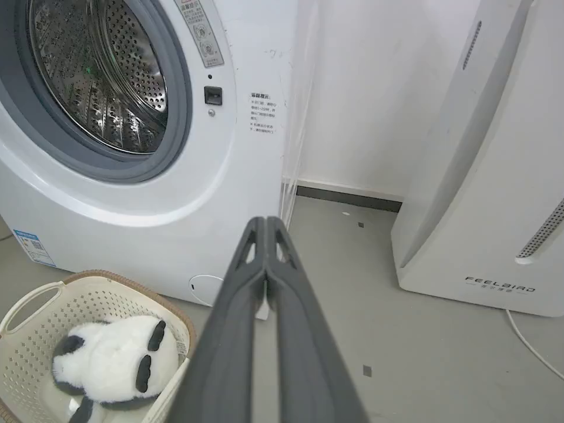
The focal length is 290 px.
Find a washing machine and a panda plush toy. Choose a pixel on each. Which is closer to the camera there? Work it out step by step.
Washing machine: pixel (124, 104), depth ≈ 63.1 cm
Panda plush toy: pixel (116, 354), depth ≈ 45.4 cm
Compare the depths: 45.4 < 63.1
Closer to the camera: panda plush toy
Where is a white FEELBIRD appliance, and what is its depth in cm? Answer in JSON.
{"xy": [516, 228], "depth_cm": 51.7}
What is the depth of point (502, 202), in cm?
49.5
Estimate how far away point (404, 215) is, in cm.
75.2
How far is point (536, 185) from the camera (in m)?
0.46
